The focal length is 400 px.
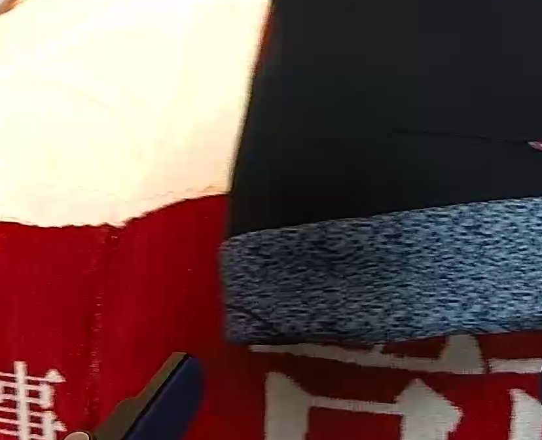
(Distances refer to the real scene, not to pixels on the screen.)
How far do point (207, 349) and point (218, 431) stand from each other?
0.131 ft

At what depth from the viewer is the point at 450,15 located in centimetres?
16.5

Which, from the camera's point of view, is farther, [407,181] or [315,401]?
[315,401]

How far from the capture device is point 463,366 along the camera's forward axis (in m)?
0.152

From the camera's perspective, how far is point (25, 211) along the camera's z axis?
9.56 inches

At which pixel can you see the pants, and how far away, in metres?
[471, 107], 0.139 metres

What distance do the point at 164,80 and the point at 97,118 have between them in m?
0.057

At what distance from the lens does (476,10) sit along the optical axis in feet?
0.536

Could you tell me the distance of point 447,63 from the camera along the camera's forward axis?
0.152 m

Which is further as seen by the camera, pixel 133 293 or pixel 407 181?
pixel 133 293

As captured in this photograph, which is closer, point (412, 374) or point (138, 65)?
point (412, 374)

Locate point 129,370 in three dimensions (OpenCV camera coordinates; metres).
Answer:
(-0.081, 0.079, 0.203)

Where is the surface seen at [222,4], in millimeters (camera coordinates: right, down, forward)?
(-52, -187, 323)

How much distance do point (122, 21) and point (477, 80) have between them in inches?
12.64

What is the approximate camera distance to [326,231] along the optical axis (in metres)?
0.136

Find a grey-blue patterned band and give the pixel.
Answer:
(497, 264)

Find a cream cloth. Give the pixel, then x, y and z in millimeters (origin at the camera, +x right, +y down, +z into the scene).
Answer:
(59, 101), at (-176, -94, 286)

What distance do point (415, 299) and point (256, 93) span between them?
12.1 centimetres

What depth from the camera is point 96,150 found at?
10.33 inches

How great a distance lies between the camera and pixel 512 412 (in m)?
0.140
